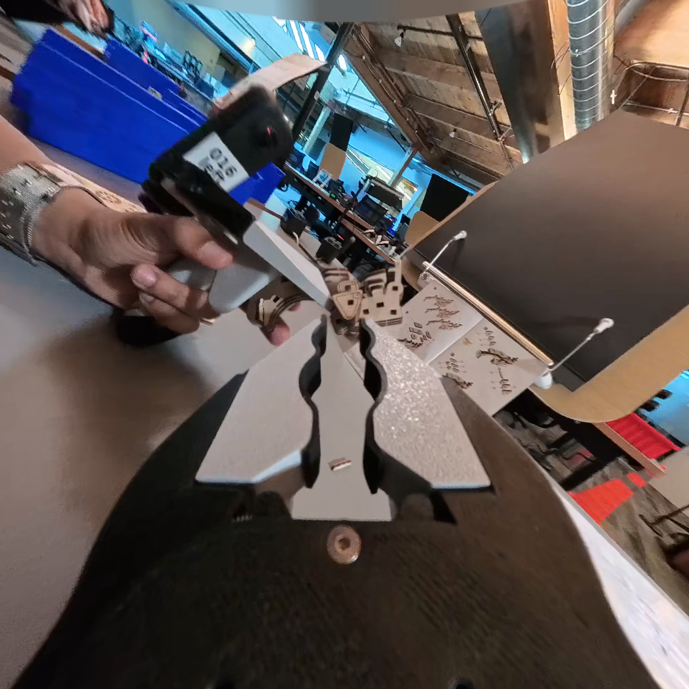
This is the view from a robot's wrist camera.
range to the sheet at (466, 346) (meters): 0.35
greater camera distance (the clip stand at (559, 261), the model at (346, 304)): clip stand
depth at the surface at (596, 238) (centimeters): 36
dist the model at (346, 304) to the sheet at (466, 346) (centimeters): 24
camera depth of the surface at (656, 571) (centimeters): 241
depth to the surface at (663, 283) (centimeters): 32
